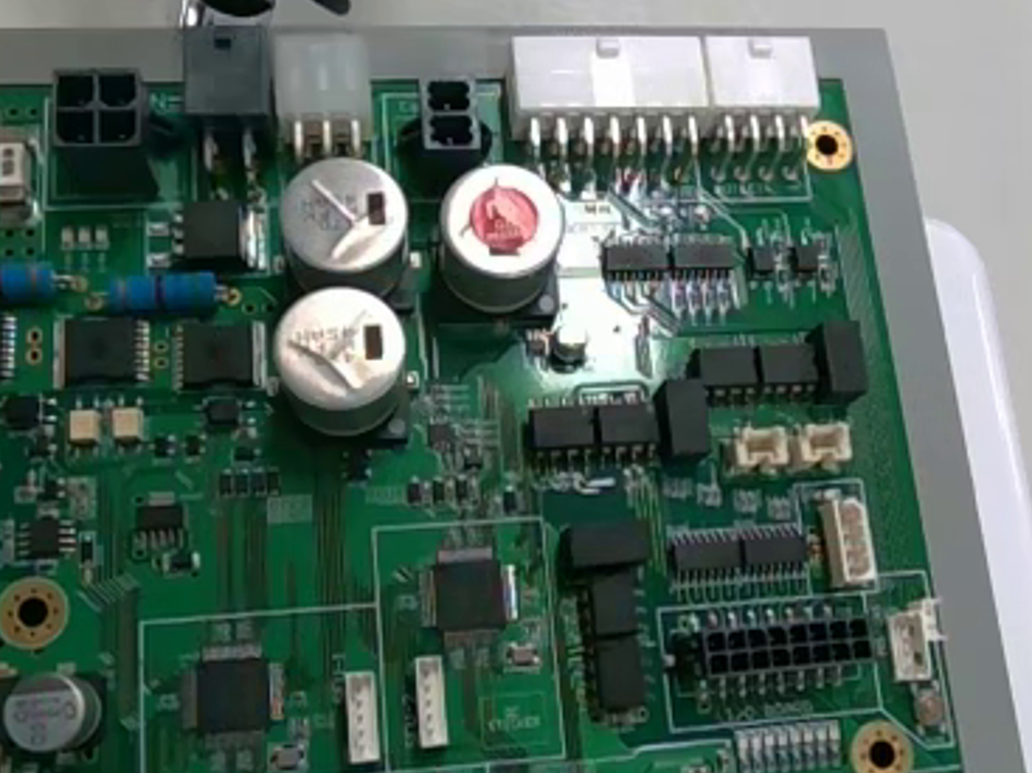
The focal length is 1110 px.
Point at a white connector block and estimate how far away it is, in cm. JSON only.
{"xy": [738, 71], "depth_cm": 17.7}
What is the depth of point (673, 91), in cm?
17.5
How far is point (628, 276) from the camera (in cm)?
17.5
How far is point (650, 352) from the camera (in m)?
0.173
